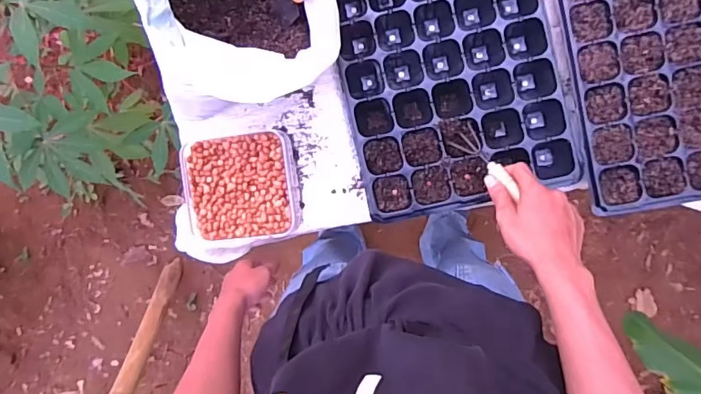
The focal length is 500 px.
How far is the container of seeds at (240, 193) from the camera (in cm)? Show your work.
Edges: (182, 186), (299, 186)
Actual size ≈ 16.7 cm
Size in pixels = 299 - 182 = 117 px
Distance from the camera = focal length × actual size / size in pixels = 500 × 16.7 / 117 = 71.4 cm
